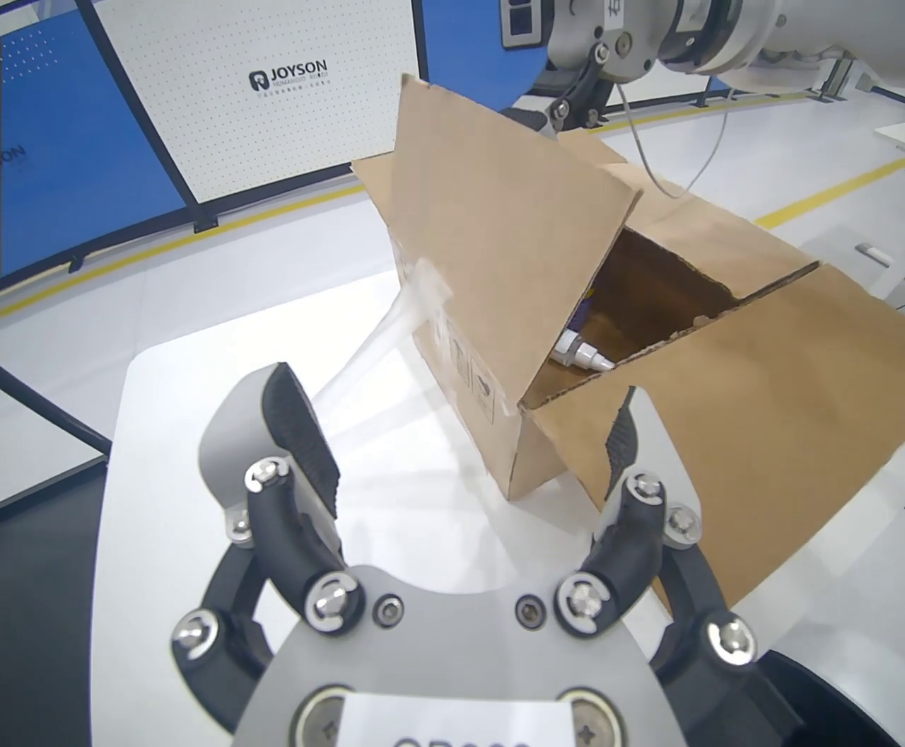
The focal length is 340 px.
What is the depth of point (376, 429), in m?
0.373
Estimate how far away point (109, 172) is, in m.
1.559
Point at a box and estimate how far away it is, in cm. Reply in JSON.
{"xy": [771, 369], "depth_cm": 19.1}
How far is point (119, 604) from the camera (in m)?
0.269
